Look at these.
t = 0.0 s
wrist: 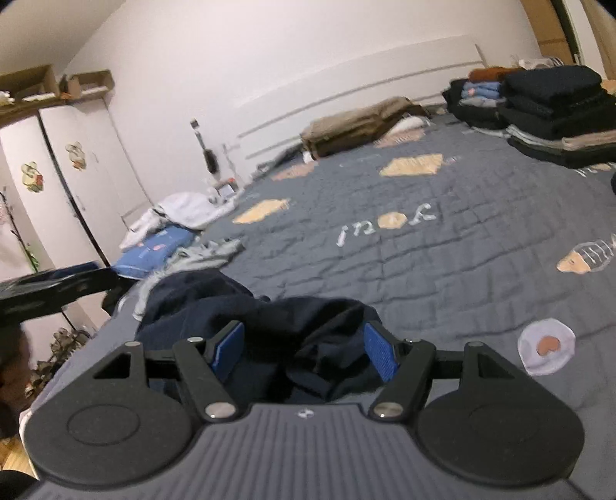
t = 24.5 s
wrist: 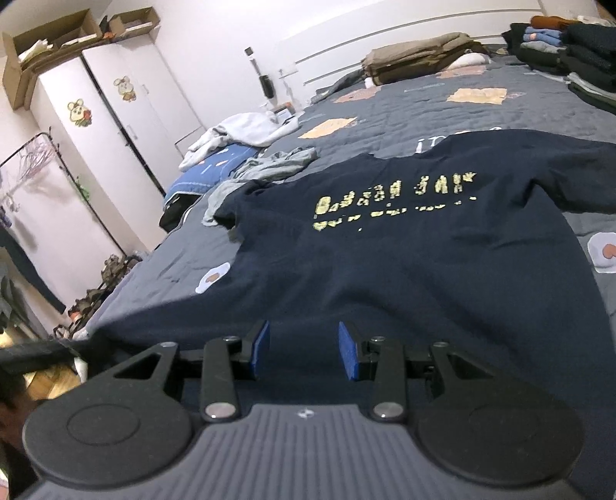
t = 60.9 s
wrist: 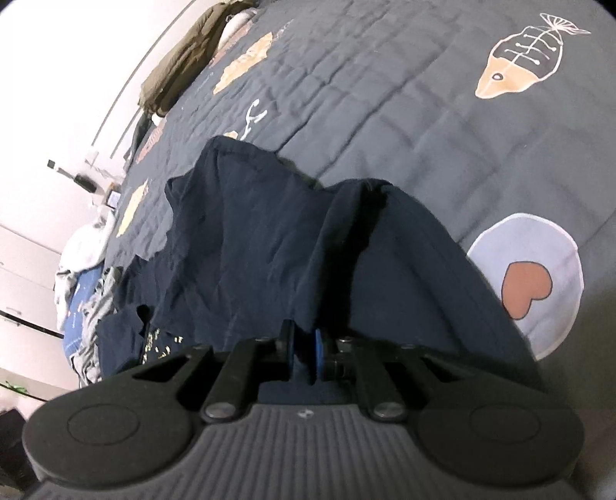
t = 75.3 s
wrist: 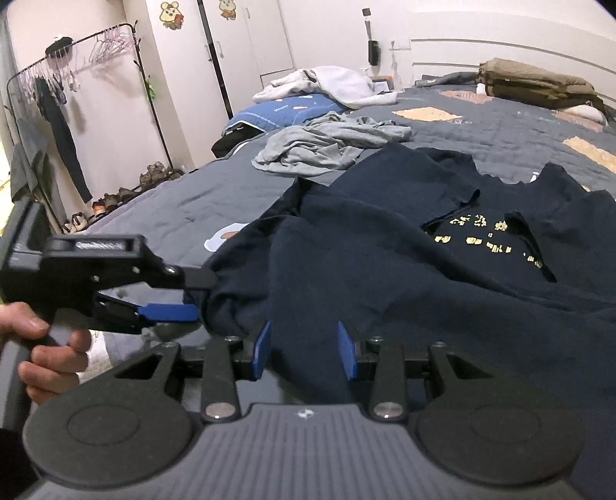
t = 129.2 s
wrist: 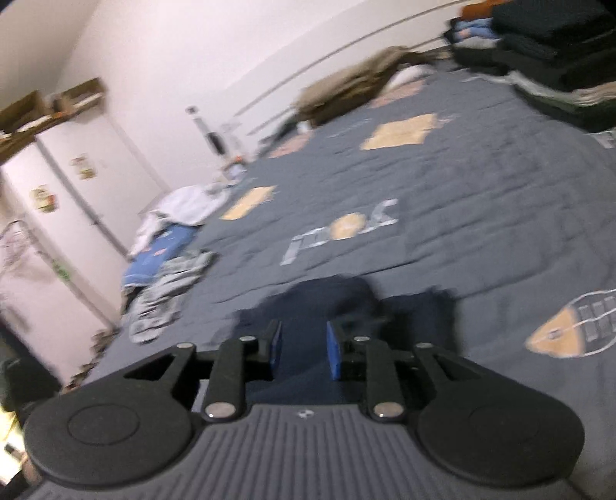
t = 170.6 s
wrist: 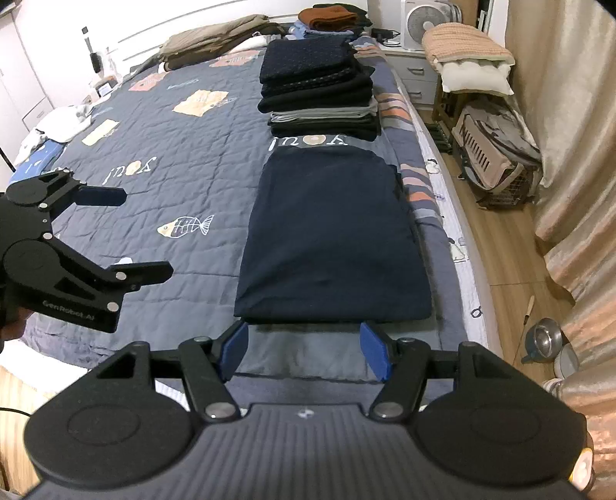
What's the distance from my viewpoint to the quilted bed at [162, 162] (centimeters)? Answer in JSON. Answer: {"estimate_cm": 71}
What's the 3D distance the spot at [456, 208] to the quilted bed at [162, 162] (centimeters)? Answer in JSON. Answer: {"estimate_cm": 77}
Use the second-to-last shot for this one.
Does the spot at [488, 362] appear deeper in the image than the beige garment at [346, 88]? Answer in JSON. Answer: {"estimate": false}
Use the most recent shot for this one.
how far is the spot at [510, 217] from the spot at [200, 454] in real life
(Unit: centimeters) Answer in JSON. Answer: {"estimate_cm": 138}
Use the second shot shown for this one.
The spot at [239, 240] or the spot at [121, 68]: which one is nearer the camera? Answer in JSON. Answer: {"estimate": "spot at [239, 240]"}
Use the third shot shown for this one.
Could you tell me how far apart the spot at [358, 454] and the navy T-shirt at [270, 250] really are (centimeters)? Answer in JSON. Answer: {"estimate_cm": 14}
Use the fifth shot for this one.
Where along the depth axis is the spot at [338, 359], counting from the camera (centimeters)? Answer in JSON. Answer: {"estimate_cm": 9}
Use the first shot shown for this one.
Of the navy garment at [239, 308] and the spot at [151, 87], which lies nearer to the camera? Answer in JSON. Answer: {"estimate": "navy garment at [239, 308]"}
